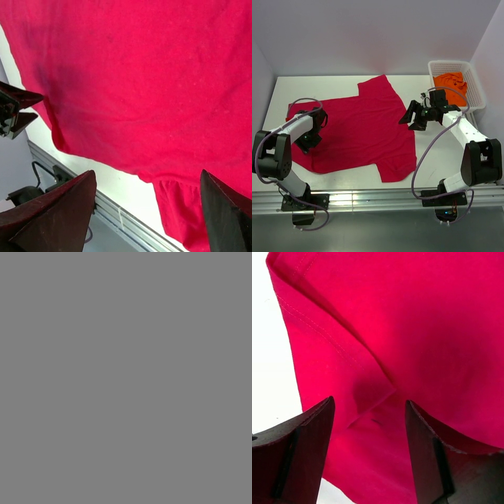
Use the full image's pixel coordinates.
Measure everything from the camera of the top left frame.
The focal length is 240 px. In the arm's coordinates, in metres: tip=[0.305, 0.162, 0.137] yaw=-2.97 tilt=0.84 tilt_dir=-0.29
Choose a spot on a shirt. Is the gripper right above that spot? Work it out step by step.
Shirt: at (169, 80)
Where the gripper would land: (244, 118)
Offset right in the picture: about -0.092 m
Offset up in the picture: about 0.017 m
Picture right, in the arm's axes = (cos(yaw), sin(yaw)) = (cos(-2.97), sin(-2.97)) = (-0.985, -0.171)
Picture up, in the arm's axes = (-sin(yaw), cos(yaw)) = (0.171, -0.985)
Move = offset right * picture right + offset up * picture up = -0.092 * (-0.985, -0.171) + 0.017 * (0.171, -0.985) = (0.094, -0.001) m
Goal = tip + move = (0.305, 0.162) + (0.094, -0.001) = (0.399, 0.161) m
Distance to move = sqrt(0.094^2 + (-0.001)^2) = 0.094 m
Lined up (within 0.02 m)? 0.094 >= 0.02, so no
